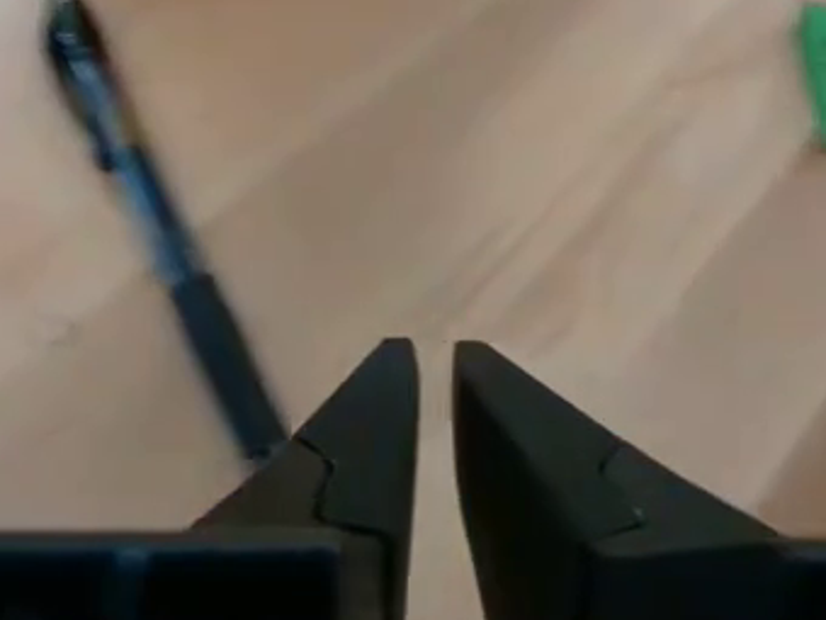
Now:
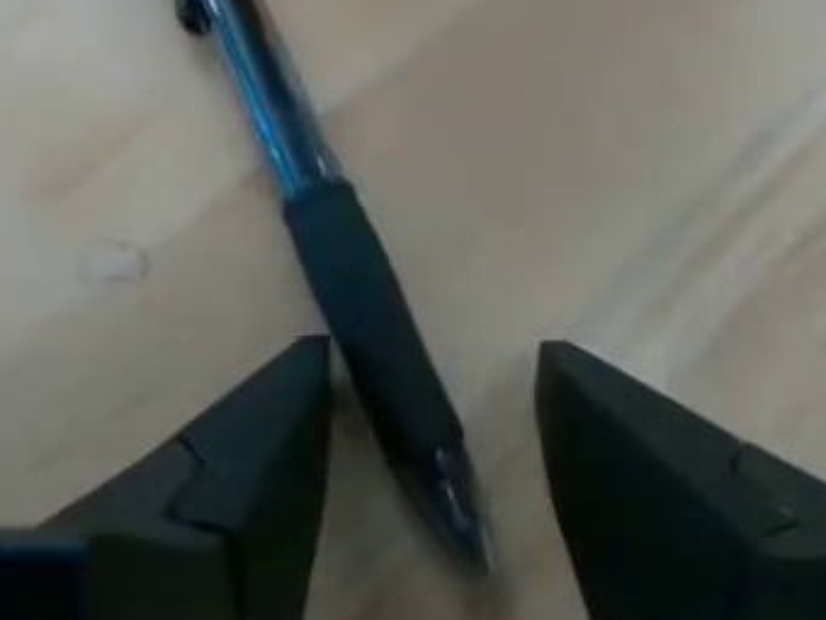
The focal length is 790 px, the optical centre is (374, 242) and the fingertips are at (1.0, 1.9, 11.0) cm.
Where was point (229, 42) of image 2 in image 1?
[131, 182]
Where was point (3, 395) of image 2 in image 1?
out of view
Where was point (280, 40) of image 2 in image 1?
[165, 176]
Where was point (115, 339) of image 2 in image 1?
[55, 383]
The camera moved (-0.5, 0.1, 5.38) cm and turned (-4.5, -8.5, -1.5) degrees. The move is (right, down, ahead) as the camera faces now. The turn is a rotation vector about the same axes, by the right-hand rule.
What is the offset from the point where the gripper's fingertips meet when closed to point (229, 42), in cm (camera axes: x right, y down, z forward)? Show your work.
Match in image 1: (131, 182)
Lens distortion: small
Without the rotation = (131, 182) rotated by (4.5, 8.5, 1.5) degrees = (255, 117)
Disparity in y = 117 − 42 = 75 px
Pixels from centre = 117 − 242 = -125 px
Depth = (focal length × move down − pixels from centre × move ahead) ÷ disparity = (790 × 0.1 − (-125) × 5.38) ÷ 75 = (79 − (-672.5)) ÷ 75 = 751.5 ÷ 75 = 10.0 cm
Right of the camera = (x − centre x) × depth ÷ focal length = (229 − 374) × 10.0 ÷ 790 = -1.8 cm
Down from the camera = (y − centre y) × depth ÷ focal length = (42 − 242) × 10.0 ÷ 790 = -2.5 cm
Offset = (right, down, depth) − fingertips = (-1.8, -2.5, 10.0) − (1.0, 1.9, 11.0) = (-2.8, -4.4, -1.0) cm
Between the fingers? no
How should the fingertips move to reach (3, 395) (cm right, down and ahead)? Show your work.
Match in image 1: out of view, so can't triangulate
Estimated depth ≈ 9.3 cm
Right of the camera = (x − centre x) × depth ÷ focal length = (3 − 374) × 9.3 ÷ 790 = -4.4 cm
Down from the camera = (y − centre y) × depth ÷ focal length = (395 − 242) × 9.3 ÷ 790 = 1.8 cm
Offset = (right, down, depth) − fingertips = (-4.4, 1.8, 9.3) − (1.0, 1.9, 11.0) = (-5.4, -0.1, -1.7) cm
Between the fingers? no
